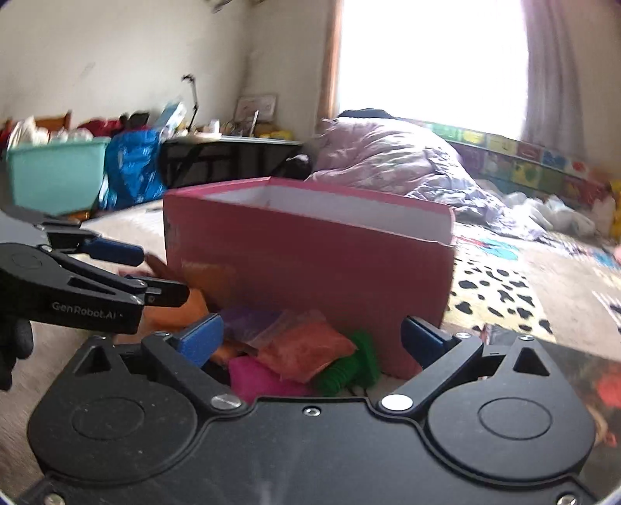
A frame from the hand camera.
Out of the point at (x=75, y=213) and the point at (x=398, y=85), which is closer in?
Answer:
the point at (x=75, y=213)
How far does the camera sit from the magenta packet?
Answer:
17.4 cm
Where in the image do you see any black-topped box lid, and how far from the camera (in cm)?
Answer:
The camera can't see the black-topped box lid from here.
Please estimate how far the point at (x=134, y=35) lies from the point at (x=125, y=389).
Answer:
201.3 cm
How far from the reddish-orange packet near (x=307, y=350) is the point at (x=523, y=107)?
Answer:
178.7 cm
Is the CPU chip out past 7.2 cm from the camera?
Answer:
I don't see a CPU chip.
